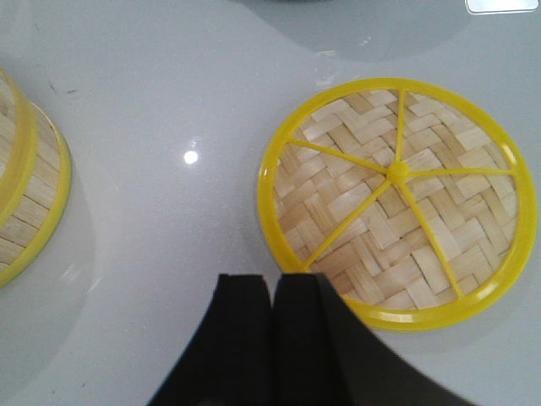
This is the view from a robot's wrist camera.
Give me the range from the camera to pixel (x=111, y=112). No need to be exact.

approx. 42 cm

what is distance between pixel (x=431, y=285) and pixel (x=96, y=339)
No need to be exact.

approx. 26 cm

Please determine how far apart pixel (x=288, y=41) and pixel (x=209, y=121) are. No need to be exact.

approx. 12 cm

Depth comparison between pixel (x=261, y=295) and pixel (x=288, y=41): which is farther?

pixel (x=288, y=41)

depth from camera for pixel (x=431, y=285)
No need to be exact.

approx. 30 cm

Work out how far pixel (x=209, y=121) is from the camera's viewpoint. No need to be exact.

approx. 40 cm

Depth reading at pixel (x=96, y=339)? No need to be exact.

approx. 33 cm

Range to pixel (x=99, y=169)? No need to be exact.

approx. 39 cm

